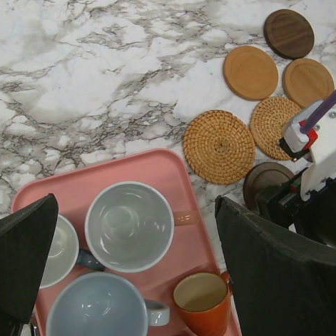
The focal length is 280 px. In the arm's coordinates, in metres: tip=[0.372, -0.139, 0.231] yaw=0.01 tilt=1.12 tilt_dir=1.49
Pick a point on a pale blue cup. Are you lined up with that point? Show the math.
Pale blue cup: pixel (101, 307)
Spot straight below the gripper: (113, 221)
Gap right in the image ≈ -0.010 m
Gap up in the image ≈ -0.091 m
Image right, in the arm's axes = (cos(yaw), sin(yaw)) = (cos(0.01), sin(0.01)) = (1.000, 0.010)
Image up, in the arm's axes = (-sin(yaw), cos(yaw)) = (-0.010, 1.000)
Move = gap right × image right + gap up × image up = -0.010 × (1.000, 0.010) + (-0.091) × (-0.010, 1.000) = (-0.009, -0.091) m
Target = tip + move = (0.372, -0.139) + (-0.009, -0.091) = (0.363, -0.230) m
Distance to move = √((-0.009)² + (-0.091)²) = 0.091 m
Lined up (within 0.02 m)? 0.091 ≥ 0.02, so no
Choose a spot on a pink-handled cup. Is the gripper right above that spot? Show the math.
Pink-handled cup: pixel (129, 225)
Spot straight below the gripper: (113, 221)
Gap right in the image ≈ 0.018 m
Gap up in the image ≈ -0.005 m
Image right, in the arm's axes = (cos(yaw), sin(yaw)) = (cos(0.01), sin(0.01)) = (1.000, 0.010)
Image up, in the arm's axes = (-sin(yaw), cos(yaw)) = (-0.010, 1.000)
Move = gap right × image right + gap up × image up = 0.018 × (1.000, 0.010) + (-0.005) × (-0.010, 1.000) = (0.018, -0.005) m
Target = tip + move = (0.372, -0.139) + (0.018, -0.005) = (0.390, -0.144) m
Distance to move = √(0.018² + (-0.005)²) = 0.019 m
Lined up (within 0.02 m)? 0.019 < 0.02, so yes
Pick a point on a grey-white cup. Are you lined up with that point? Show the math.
Grey-white cup: pixel (62, 250)
Spot straight below the gripper: (113, 221)
Gap right in the image ≈ -0.051 m
Gap up in the image ≈ -0.031 m
Image right, in the arm's axes = (cos(yaw), sin(yaw)) = (cos(0.01), sin(0.01)) = (1.000, 0.010)
Image up, in the arm's axes = (-sin(yaw), cos(yaw)) = (-0.010, 1.000)
Move = gap right × image right + gap up × image up = -0.051 × (1.000, 0.010) + (-0.031) × (-0.010, 1.000) = (-0.051, -0.032) m
Target = tip + move = (0.372, -0.139) + (-0.051, -0.032) = (0.321, -0.171) m
Distance to move = √((-0.051)² + (-0.032)²) = 0.060 m
Lined up (within 0.02 m)? 0.060 ≥ 0.02, so no
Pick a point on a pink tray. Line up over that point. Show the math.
Pink tray: pixel (152, 164)
Spot straight below the gripper: (113, 221)
Gap right in the image ≈ 0.053 m
Gap up in the image ≈ 0.074 m
Image right, in the arm's axes = (cos(yaw), sin(yaw)) = (cos(0.01), sin(0.01)) = (1.000, 0.010)
Image up, in the arm's axes = (-sin(yaw), cos(yaw)) = (-0.010, 1.000)
Move = gap right × image right + gap up × image up = 0.053 × (1.000, 0.010) + 0.074 × (-0.010, 1.000) = (0.052, 0.075) m
Target = tip + move = (0.372, -0.139) + (0.052, 0.075) = (0.424, -0.064) m
Distance to move = √(0.052² + 0.075²) = 0.091 m
Lined up to begin with (within 0.02 m)? 0.091 ≥ 0.02, so no
